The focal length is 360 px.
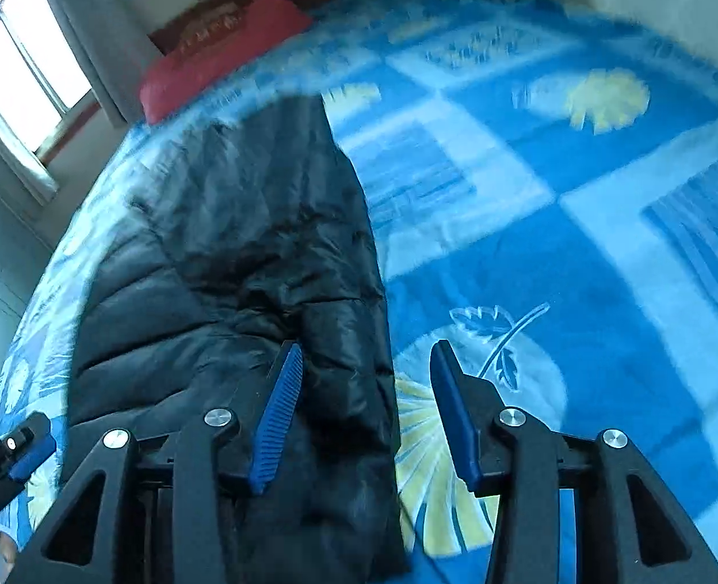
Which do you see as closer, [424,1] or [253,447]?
[253,447]

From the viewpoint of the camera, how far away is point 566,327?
165 mm

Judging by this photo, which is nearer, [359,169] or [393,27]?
[359,169]

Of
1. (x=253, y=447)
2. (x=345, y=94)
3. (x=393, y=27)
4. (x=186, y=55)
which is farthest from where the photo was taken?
(x=186, y=55)

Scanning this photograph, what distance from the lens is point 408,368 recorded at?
0.633 feet

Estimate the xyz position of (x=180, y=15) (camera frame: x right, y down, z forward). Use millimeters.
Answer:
(-890, -1314, 1170)

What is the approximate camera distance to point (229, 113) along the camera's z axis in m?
0.670

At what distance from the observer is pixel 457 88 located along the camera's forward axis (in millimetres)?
342

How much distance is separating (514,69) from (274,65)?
29.34 inches

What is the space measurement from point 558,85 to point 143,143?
129.1 centimetres

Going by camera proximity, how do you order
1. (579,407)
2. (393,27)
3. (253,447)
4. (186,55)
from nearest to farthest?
1. (253,447)
2. (579,407)
3. (393,27)
4. (186,55)

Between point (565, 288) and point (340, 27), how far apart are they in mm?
1057

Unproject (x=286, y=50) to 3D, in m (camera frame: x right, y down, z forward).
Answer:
(-0.233, -0.747, 0.907)

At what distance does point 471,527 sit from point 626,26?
1.997 feet

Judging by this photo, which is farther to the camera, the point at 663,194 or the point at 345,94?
the point at 345,94

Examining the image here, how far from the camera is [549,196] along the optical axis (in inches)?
8.35

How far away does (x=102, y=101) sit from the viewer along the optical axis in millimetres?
1275

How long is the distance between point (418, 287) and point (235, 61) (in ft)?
4.264

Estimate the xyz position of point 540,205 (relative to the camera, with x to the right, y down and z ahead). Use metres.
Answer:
(0.123, -0.057, 0.212)

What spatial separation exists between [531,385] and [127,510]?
0.559ft

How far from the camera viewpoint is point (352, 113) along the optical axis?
405mm

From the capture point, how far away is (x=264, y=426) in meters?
0.077

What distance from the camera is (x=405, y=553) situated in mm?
134
